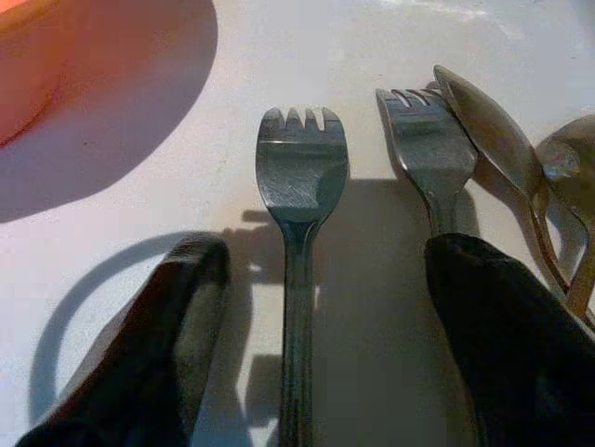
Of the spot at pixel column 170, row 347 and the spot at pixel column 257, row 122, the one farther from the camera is the spot at pixel column 257, row 122.
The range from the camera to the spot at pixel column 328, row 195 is 10.9 cm.
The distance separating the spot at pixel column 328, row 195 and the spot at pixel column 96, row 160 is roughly 7.9 cm.
